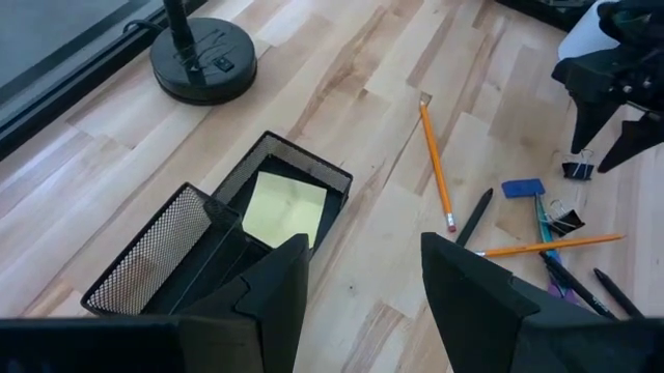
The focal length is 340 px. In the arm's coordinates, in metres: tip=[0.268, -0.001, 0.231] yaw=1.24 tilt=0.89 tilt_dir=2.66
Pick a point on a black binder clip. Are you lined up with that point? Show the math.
Black binder clip: pixel (577, 170)
Going straight down, the gripper lands at: (301, 334)
Offset right in the image: about 0.333 m
Offset up in the image: about 0.194 m
Image right, in the arm's axes = (cos(yaw), sin(yaw)) = (cos(1.24), sin(1.24)) = (0.325, 0.946)
Image up, in the arm's axes = (-sin(yaw), cos(yaw)) = (-0.946, 0.325)
Move = offset right * image right + offset up * image up = 0.333 * (0.325, 0.946) + 0.194 * (-0.946, 0.325) = (-0.075, 0.378) m
Goal = tip + move = (0.268, -0.001) + (-0.075, 0.378) = (0.193, 0.377) m
Length of the move = sqrt((-0.075)^2 + 0.378^2) = 0.385 m
Lined up (within 0.02 m)? 0.385 >= 0.02, so no
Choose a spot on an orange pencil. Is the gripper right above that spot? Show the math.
Orange pencil: pixel (422, 105)
Going straight down, the gripper lands at: (301, 334)
Offset right in the image: about 0.144 m
Offset up in the image: about 0.284 m
Image right, in the arm's axes = (cos(yaw), sin(yaw)) = (cos(1.24), sin(1.24)) = (0.325, 0.946)
Image up, in the arm's axes = (-sin(yaw), cos(yaw)) = (-0.946, 0.325)
Move = offset right * image right + offset up * image up = 0.144 * (0.325, 0.946) + 0.284 * (-0.946, 0.325) = (-0.222, 0.229) m
Goal = tip + move = (0.268, -0.001) + (-0.222, 0.229) = (0.046, 0.228) m
Length of the move = sqrt((-0.222)^2 + 0.229^2) = 0.319 m
Lined up (within 0.02 m)? 0.319 >= 0.02, so no
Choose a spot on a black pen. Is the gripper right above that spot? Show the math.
Black pen: pixel (554, 267)
Going straight down, the gripper lands at: (301, 334)
Offset right in the image: about 0.262 m
Offset up in the image: about 0.068 m
Image right, in the arm's axes = (cos(yaw), sin(yaw)) = (cos(1.24), sin(1.24)) = (0.325, 0.946)
Image up, in the arm's axes = (-sin(yaw), cos(yaw)) = (-0.946, 0.325)
Move = offset right * image right + offset up * image up = 0.262 * (0.325, 0.946) + 0.068 * (-0.946, 0.325) = (0.021, 0.270) m
Goal = tip + move = (0.268, -0.001) + (0.021, 0.270) = (0.289, 0.269) m
Length of the move = sqrt(0.021^2 + 0.270^2) = 0.271 m
Lined up (within 0.02 m)? 0.271 >= 0.02, so no
